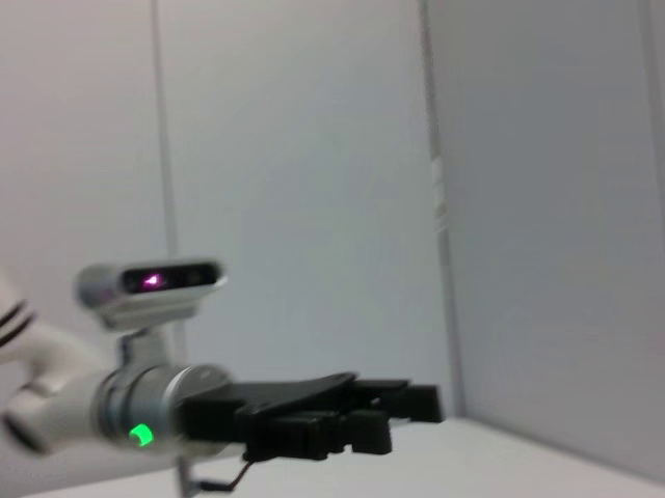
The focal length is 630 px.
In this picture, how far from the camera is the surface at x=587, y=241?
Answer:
Roughly 73.1cm.
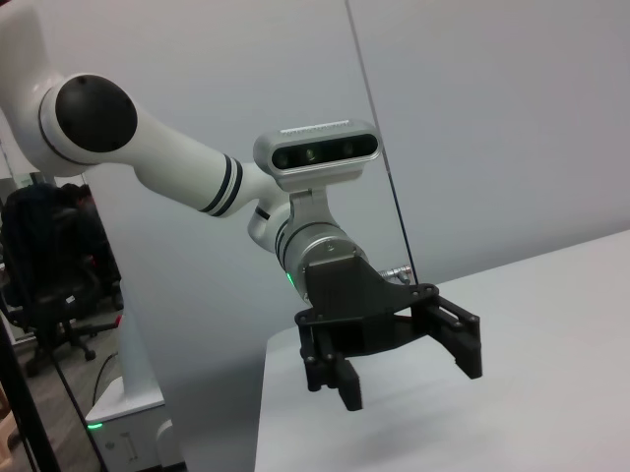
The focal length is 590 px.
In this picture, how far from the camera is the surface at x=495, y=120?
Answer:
Roughly 83.3cm.
